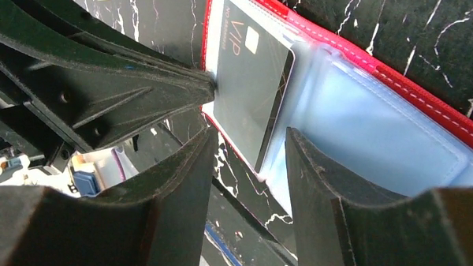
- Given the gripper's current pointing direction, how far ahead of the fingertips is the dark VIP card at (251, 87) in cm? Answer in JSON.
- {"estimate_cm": 2.5}
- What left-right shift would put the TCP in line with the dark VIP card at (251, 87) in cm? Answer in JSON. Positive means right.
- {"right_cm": 0.1}
